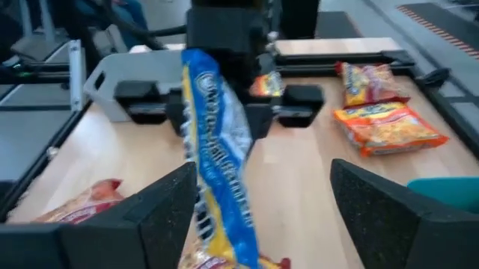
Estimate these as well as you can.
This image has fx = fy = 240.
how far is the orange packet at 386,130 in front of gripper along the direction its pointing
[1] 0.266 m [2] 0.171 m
[1] 0.266 m
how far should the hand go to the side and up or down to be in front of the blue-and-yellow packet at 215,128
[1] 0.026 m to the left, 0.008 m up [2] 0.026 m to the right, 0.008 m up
[1] 0.026 m to the left, 0.008 m up
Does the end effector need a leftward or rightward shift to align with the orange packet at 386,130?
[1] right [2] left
[1] right
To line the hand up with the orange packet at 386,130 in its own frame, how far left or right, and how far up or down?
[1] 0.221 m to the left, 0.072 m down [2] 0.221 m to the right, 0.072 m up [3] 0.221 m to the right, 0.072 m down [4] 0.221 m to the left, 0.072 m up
[3] 0.221 m to the right, 0.072 m down
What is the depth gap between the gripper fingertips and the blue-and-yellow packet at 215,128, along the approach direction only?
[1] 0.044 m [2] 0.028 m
[1] 0.044 m
